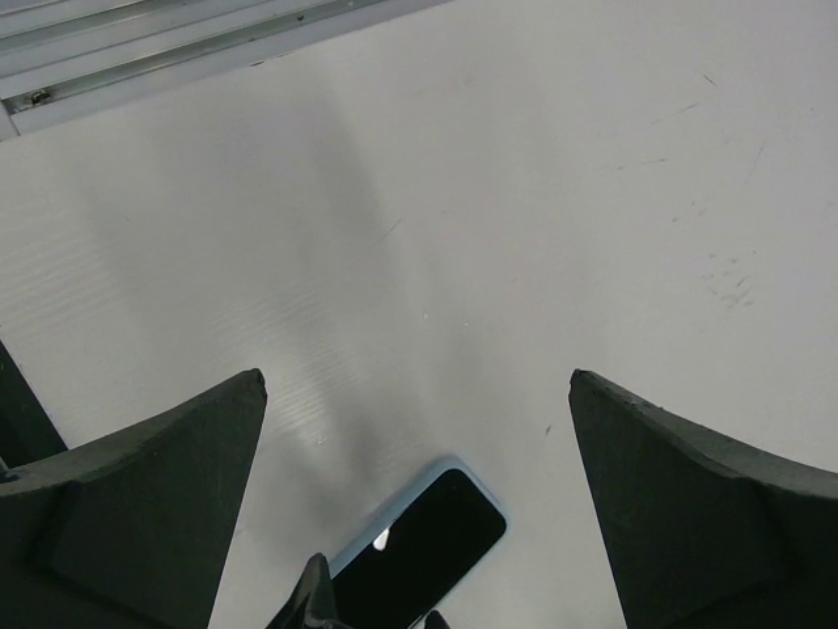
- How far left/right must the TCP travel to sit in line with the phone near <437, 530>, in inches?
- The off-center distance of the phone near <437, 530> from the gripper centerline is 0.5 in to the right.
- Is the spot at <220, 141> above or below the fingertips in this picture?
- The spot at <220, 141> appears above the fingertips in the picture.
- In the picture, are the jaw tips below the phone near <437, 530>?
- No.
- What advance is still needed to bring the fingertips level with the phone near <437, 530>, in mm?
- Moving straight along its axis, the tool tip reaches the level of the phone near <437, 530> after 30 mm.
